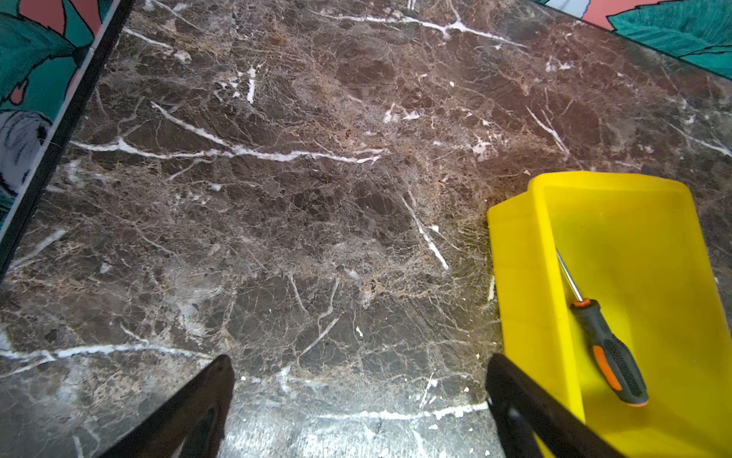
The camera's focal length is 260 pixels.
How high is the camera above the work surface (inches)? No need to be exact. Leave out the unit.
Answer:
10
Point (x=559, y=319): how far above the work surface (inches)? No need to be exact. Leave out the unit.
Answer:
3
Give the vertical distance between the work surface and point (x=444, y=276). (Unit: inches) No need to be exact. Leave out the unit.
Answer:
0
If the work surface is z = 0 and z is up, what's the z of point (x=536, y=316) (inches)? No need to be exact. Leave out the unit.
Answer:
2
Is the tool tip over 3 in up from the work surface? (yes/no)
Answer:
Yes.
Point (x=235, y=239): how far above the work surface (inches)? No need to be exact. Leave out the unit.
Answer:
0
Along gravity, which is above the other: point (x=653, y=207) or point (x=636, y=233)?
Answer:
point (x=653, y=207)
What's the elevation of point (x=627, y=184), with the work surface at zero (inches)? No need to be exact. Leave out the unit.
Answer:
3
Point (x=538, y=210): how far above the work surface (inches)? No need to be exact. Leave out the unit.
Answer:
3
